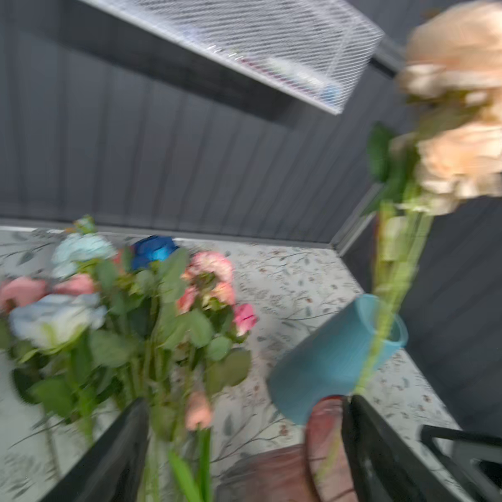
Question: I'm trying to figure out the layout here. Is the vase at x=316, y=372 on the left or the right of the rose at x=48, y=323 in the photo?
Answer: right

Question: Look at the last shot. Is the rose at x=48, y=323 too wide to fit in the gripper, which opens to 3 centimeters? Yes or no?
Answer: yes

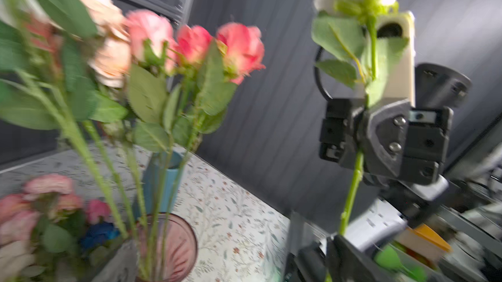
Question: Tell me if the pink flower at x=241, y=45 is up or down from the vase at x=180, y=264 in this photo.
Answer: up

